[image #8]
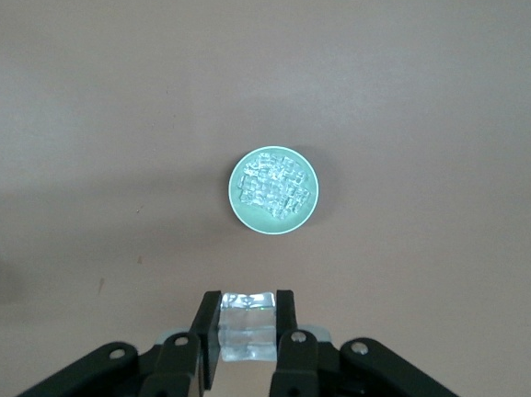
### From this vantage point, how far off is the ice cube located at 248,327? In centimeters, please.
13.7 cm.

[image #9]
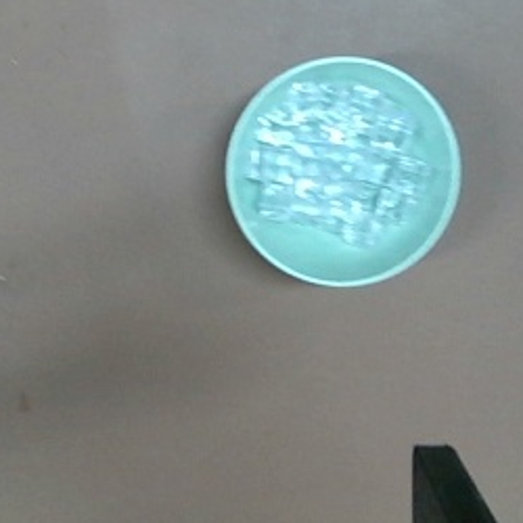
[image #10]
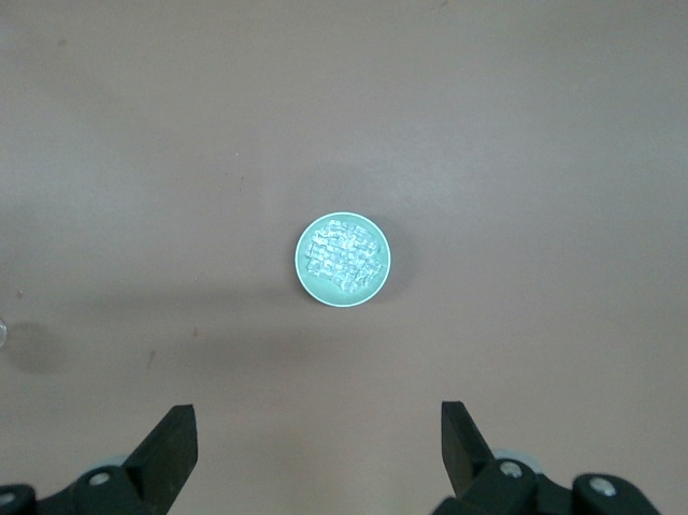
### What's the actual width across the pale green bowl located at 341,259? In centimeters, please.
13.7 cm.

